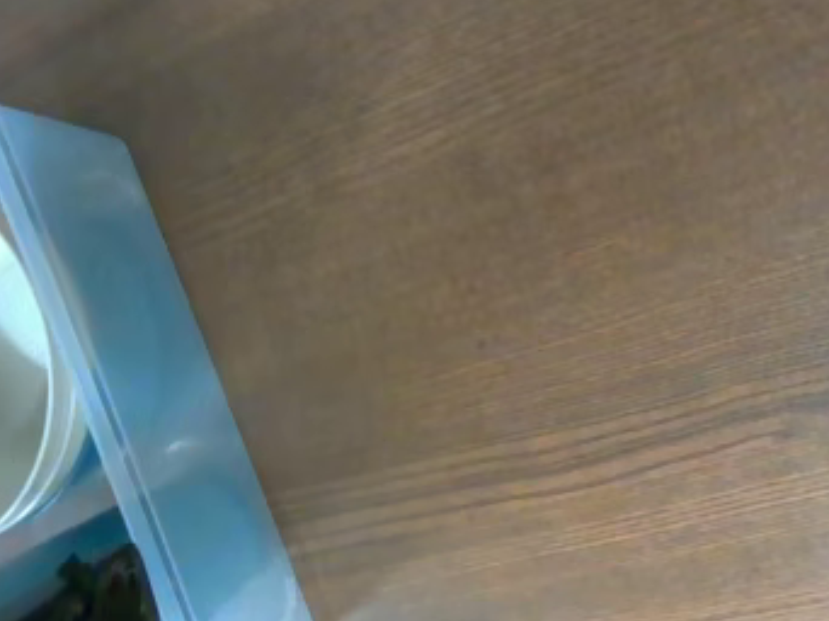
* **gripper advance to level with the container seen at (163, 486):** 204 mm.
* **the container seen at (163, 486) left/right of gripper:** Left.
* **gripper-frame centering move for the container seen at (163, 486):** Left by 162 mm / down by 146 mm.
